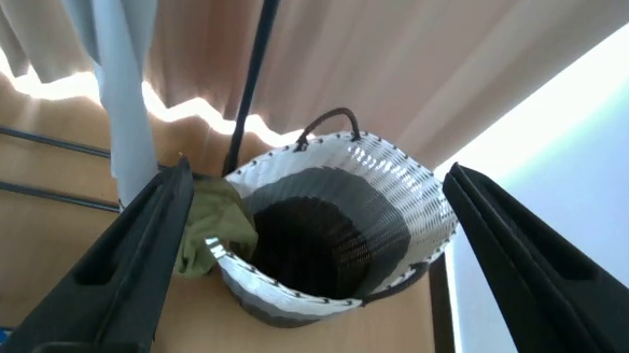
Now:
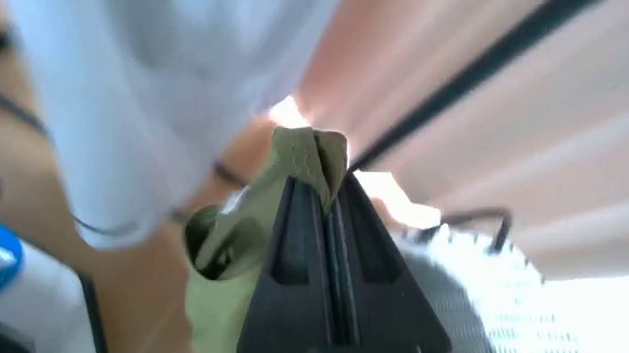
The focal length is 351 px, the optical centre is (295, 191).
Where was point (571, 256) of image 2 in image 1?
[447, 131]
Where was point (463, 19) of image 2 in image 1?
out of view
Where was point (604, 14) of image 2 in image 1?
out of view
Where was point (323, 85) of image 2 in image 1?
[218, 74]
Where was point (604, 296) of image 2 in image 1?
[478, 150]
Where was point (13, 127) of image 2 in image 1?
out of view
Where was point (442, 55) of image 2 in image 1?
[284, 20]
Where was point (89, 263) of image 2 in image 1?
hidden
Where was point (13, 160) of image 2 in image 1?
out of view
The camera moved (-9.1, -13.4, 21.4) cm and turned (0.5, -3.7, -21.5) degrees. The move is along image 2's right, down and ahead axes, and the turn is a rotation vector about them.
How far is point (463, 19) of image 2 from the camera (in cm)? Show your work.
Same point in image 1: out of view, so can't triangulate
Depth ≈ 58.3 cm
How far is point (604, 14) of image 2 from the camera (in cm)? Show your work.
Same point in image 1: out of view, so can't triangulate
Depth ≈ 49.9 cm
